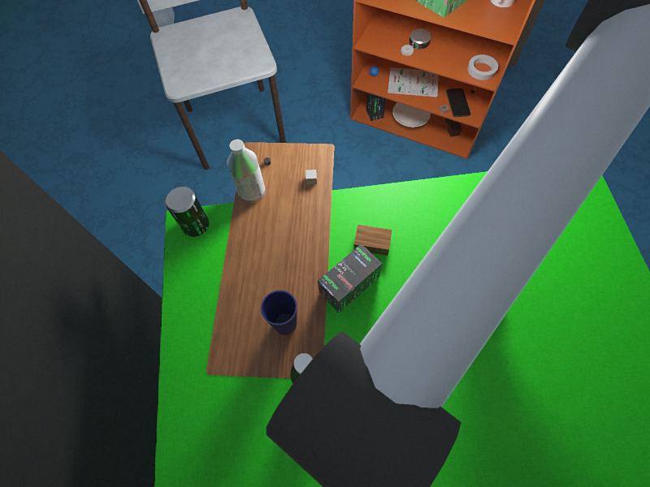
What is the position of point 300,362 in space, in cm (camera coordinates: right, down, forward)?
(-3.8, 18.3, 67.5)

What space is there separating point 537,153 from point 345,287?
56.7 centimetres

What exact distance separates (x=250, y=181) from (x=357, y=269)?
12.44 inches

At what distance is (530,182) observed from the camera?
1.181 ft

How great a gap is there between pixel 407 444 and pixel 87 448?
980 millimetres

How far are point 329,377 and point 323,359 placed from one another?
0.55 inches

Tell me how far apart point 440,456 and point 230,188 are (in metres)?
1.823

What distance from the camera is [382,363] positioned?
0.339 meters

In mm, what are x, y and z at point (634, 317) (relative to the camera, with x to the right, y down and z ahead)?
(651, 156, 924)

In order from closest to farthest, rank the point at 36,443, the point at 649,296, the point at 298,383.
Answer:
1. the point at 298,383
2. the point at 36,443
3. the point at 649,296

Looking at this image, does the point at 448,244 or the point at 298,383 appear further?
the point at 448,244

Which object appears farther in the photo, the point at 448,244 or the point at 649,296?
the point at 649,296

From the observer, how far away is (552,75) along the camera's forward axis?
2.259 metres

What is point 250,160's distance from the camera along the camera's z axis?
958 mm

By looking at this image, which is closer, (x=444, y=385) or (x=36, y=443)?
(x=444, y=385)

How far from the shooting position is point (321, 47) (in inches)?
94.45

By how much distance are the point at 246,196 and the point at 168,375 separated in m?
0.430

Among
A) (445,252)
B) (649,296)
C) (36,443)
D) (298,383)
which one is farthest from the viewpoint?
(649,296)

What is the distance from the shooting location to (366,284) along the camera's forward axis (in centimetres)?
93.9

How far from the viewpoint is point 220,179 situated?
6.667 feet

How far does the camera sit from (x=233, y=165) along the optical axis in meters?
0.955

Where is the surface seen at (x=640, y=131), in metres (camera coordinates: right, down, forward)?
(1.498, -0.534, 2.084)

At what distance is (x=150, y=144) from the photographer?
2.137m
